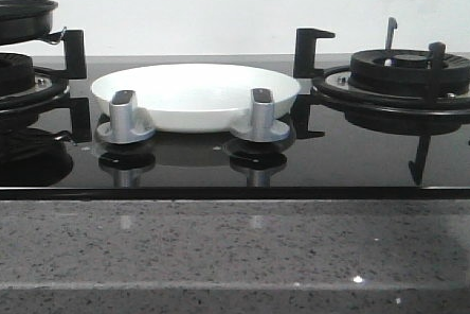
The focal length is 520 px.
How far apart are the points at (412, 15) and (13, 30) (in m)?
0.586
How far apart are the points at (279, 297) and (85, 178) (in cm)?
66.9
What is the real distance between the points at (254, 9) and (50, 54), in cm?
31.3
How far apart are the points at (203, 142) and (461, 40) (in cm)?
58.0
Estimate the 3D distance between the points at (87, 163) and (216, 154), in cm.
49.1
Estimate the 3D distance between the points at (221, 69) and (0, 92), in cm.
22.2
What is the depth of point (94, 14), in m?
0.769
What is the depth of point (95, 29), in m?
0.775
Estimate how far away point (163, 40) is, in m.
0.781
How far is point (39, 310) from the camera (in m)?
0.237
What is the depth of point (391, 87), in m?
0.477
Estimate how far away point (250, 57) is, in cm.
78.3
